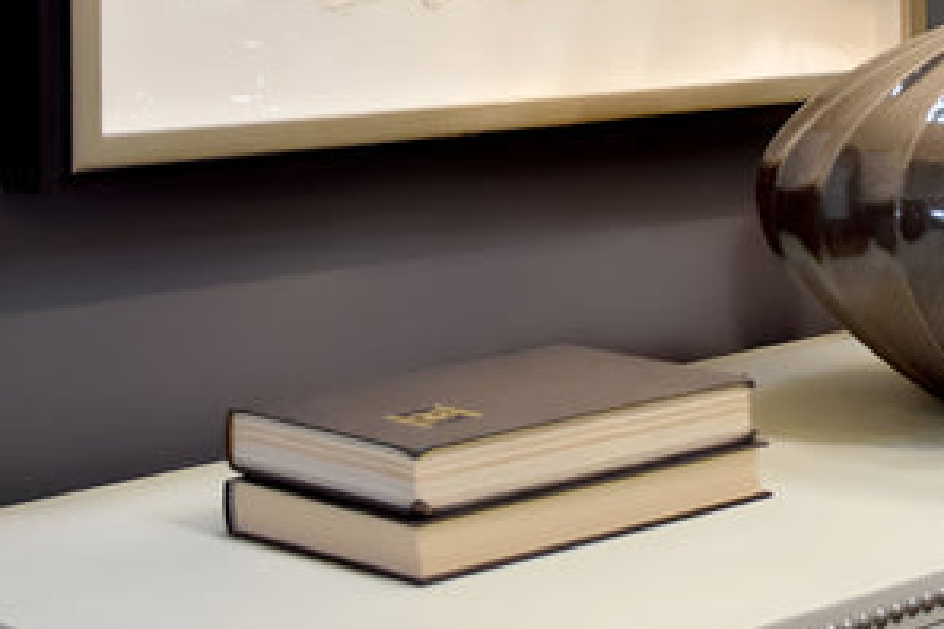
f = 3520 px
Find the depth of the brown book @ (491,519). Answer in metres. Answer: 1.86 m.
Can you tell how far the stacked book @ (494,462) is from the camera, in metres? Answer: The camera is 1.87 m from the stacked book @ (494,462).
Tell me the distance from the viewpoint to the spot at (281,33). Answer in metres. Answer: About 2.13 m from the camera.
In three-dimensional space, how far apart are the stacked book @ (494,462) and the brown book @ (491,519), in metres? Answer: Roughly 0.03 m in a straight line.
